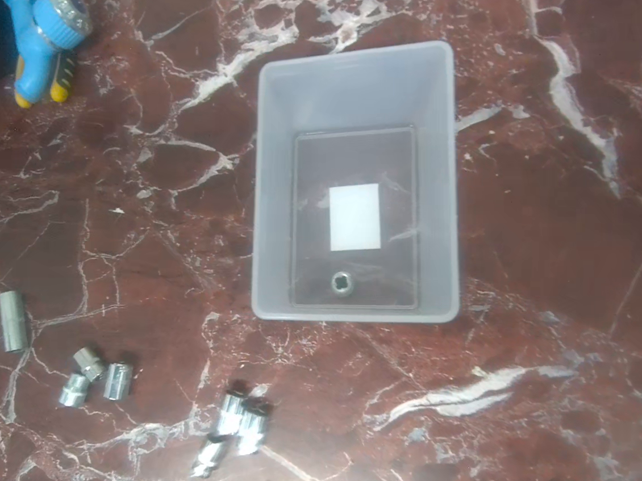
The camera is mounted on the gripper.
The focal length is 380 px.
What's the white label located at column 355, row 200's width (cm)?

approximately 3.6 cm

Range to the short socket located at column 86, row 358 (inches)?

approximately 12.0 in

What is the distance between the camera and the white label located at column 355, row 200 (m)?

approximately 0.284 m

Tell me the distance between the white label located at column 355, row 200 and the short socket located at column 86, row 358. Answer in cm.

approximately 23.7 cm

